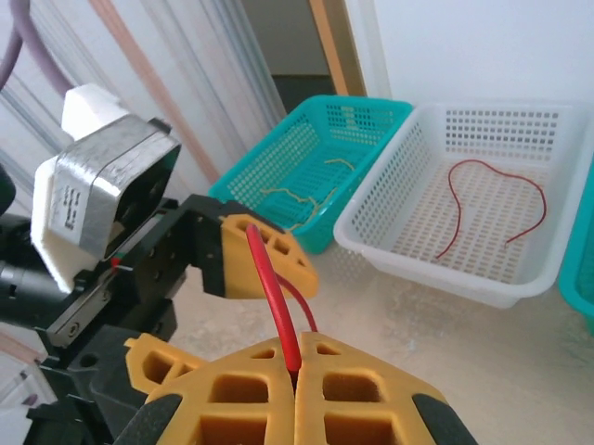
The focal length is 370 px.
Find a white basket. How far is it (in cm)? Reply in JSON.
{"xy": [396, 222], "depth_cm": 60.2}
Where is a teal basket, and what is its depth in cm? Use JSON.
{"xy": [320, 152], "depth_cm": 83.1}
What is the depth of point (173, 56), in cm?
75.6
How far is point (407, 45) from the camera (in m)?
0.715
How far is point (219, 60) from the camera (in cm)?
83.5
